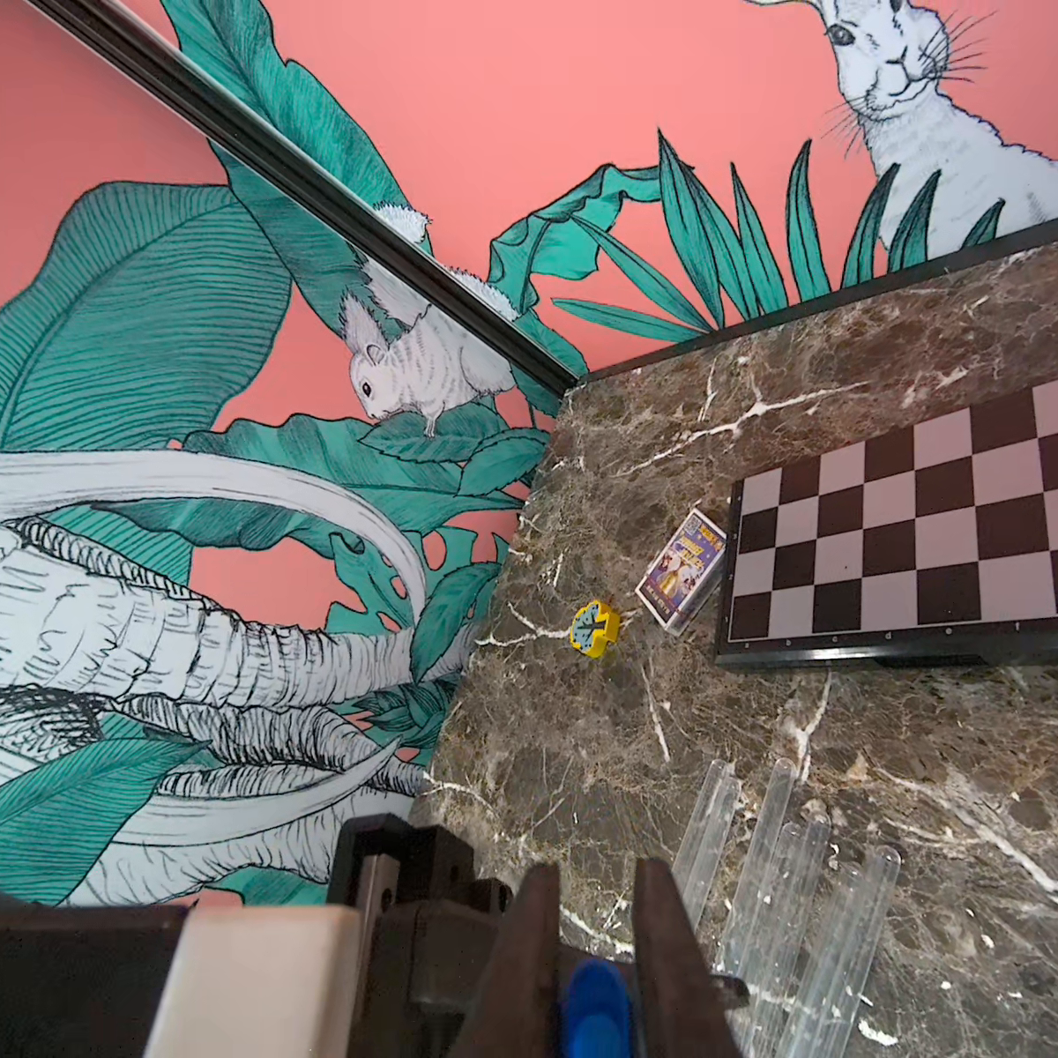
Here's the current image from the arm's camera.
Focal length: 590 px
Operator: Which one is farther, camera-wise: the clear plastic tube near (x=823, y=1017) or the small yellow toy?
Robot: small yellow toy
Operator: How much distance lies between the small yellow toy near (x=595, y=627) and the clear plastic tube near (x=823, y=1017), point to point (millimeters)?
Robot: 320
